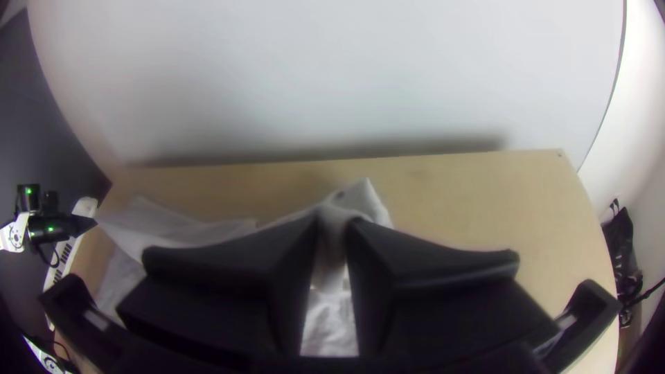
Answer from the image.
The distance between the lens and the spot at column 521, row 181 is twenty-eight centimetres.
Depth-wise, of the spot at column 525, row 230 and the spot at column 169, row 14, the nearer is the spot at column 525, row 230.
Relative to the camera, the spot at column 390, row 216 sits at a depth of thirty centimetres.
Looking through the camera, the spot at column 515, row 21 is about twenty-seven centimetres away.
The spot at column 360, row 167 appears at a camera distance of thirty-eight centimetres.
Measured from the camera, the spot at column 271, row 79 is forty-four centimetres away.
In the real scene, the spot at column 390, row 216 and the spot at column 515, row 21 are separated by forty centimetres, point to point.
